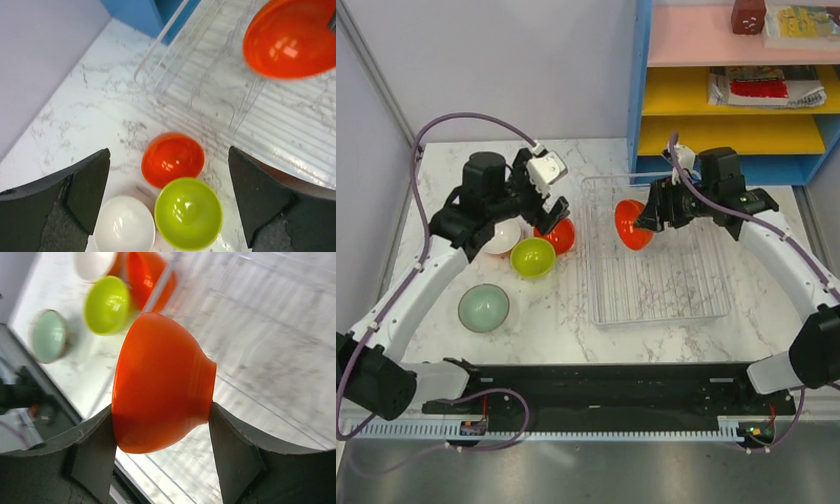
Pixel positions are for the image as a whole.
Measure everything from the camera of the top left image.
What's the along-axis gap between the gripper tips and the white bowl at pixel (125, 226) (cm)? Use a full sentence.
Counting only the direction the gripper points, the white bowl at pixel (125, 226) is ahead of the jaw tips by 2.3 cm.
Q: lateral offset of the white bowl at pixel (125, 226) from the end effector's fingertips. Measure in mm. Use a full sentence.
The left-right offset of the white bowl at pixel (125, 226) with respect to the end effector is 87 mm left.
